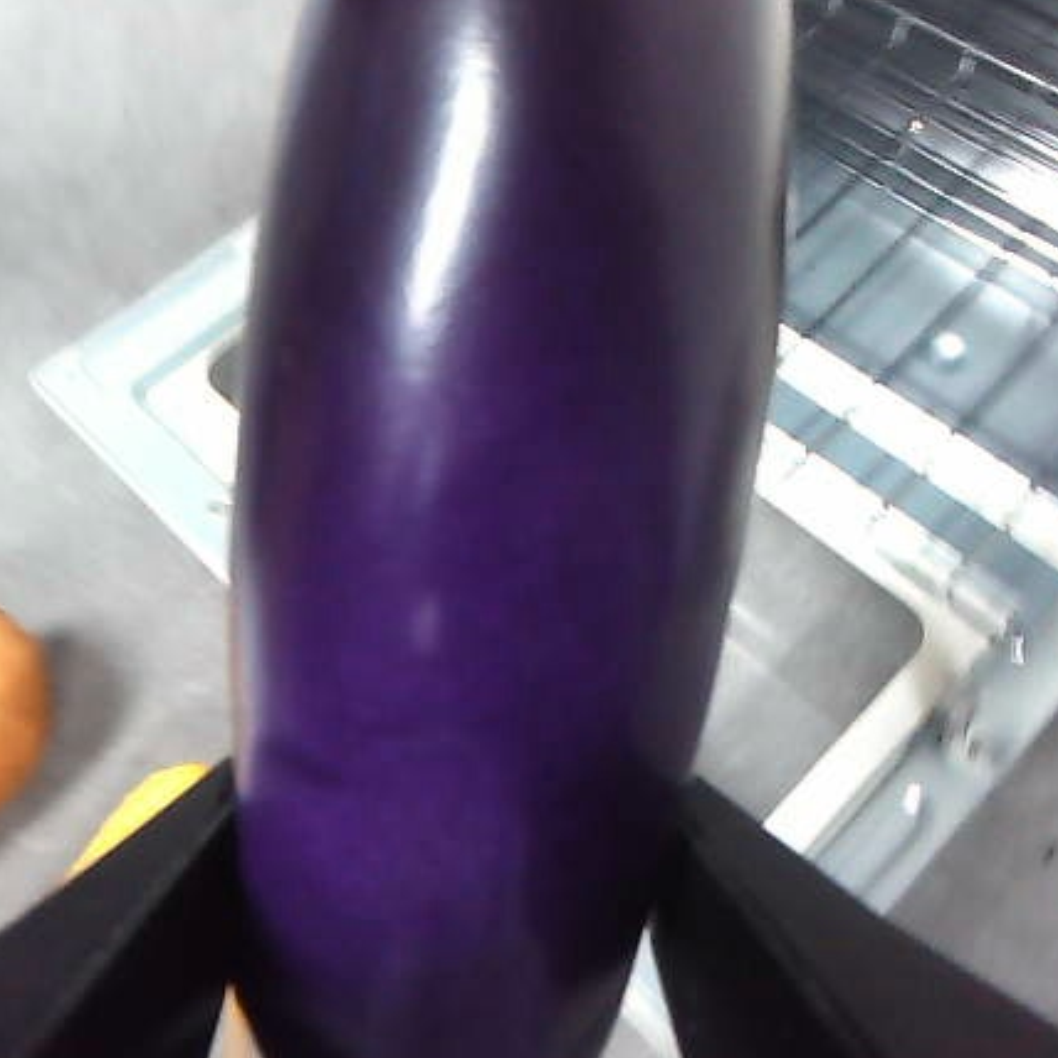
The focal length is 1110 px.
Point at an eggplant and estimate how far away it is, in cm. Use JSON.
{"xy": [510, 339], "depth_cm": 7.3}
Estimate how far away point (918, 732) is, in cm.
32.7
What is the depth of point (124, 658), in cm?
36.4
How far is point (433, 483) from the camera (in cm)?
7.6
